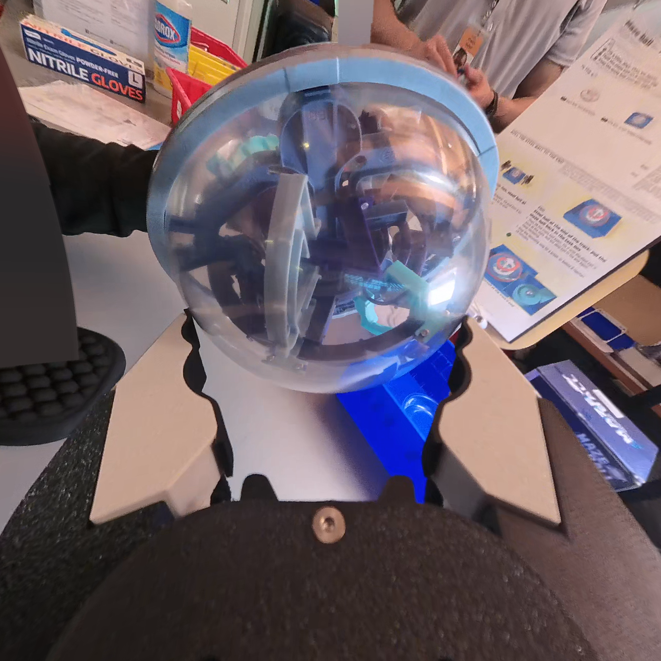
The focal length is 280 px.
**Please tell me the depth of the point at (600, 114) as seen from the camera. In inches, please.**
17

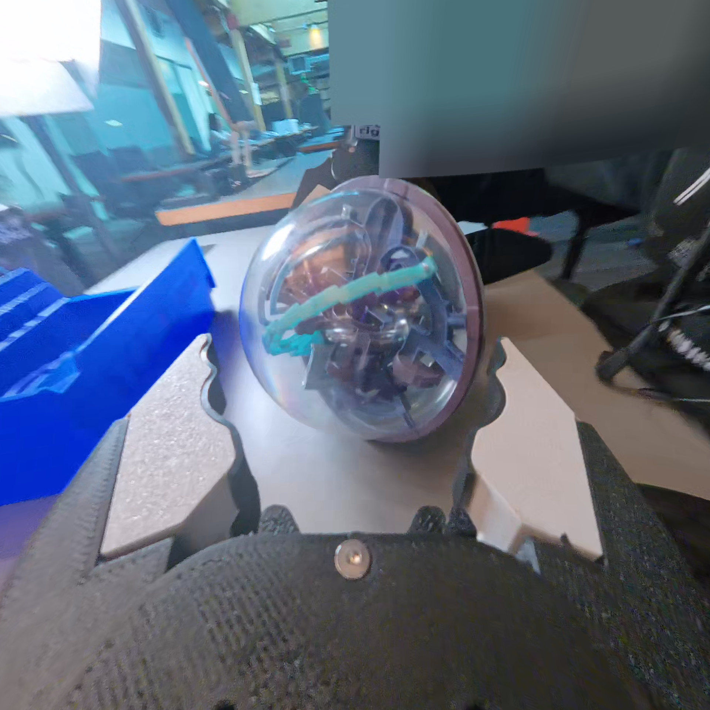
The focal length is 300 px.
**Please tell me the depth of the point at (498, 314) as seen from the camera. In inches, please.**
13

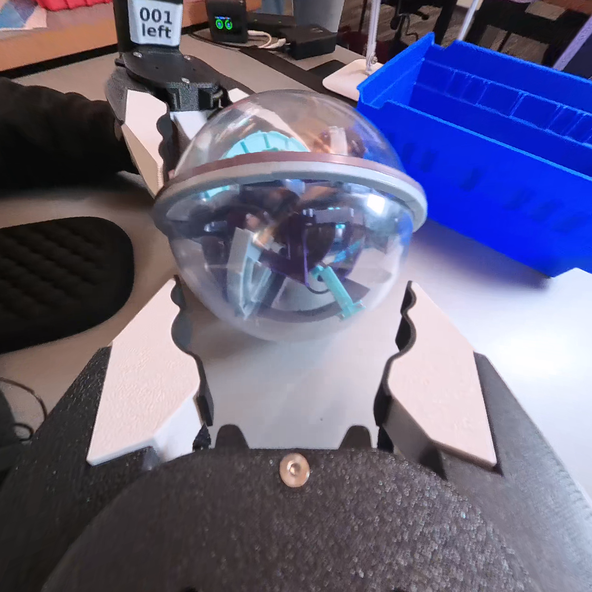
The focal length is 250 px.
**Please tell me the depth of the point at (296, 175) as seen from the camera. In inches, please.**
4

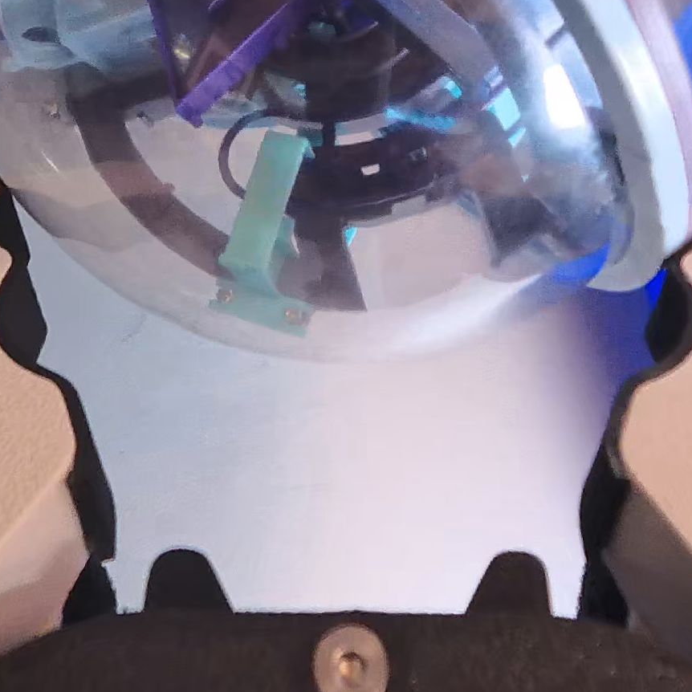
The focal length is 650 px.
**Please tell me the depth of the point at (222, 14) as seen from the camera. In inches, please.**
3

